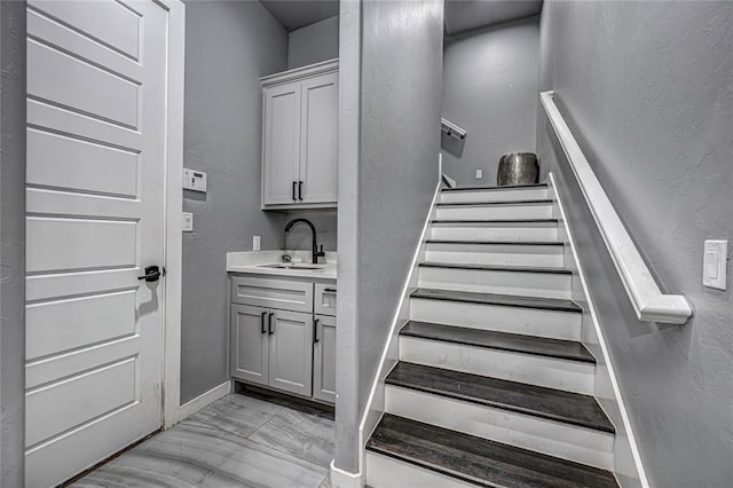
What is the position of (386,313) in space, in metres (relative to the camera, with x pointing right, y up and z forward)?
(0.10, -0.35, 1.57)

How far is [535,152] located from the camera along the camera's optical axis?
12.8 feet

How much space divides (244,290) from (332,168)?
109cm

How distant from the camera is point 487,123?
4.21m

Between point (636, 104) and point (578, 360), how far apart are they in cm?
102

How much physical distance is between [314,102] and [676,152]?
7.02ft

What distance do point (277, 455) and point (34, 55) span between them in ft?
6.78

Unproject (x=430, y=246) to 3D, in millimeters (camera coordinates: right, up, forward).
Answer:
(476, -21, 2338)

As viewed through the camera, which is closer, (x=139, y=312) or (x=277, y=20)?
(x=139, y=312)

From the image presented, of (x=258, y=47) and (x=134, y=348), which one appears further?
(x=258, y=47)

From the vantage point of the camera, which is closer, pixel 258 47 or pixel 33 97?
pixel 33 97

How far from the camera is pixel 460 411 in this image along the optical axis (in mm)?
1340

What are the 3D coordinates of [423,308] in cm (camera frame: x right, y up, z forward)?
(34, -39, 187)

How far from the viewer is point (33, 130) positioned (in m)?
1.27

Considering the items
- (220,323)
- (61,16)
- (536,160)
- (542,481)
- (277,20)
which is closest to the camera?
(542,481)

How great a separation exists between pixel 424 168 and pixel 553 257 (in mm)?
1074

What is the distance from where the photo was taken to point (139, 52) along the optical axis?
1.66 meters

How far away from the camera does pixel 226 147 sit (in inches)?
88.0

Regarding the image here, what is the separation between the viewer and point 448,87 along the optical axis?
4449 mm

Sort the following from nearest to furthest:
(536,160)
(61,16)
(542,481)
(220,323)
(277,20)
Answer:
1. (542,481)
2. (61,16)
3. (220,323)
4. (277,20)
5. (536,160)

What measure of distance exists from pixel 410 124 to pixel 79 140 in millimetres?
1692

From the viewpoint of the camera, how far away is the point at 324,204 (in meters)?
2.40

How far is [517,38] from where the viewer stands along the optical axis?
4004mm
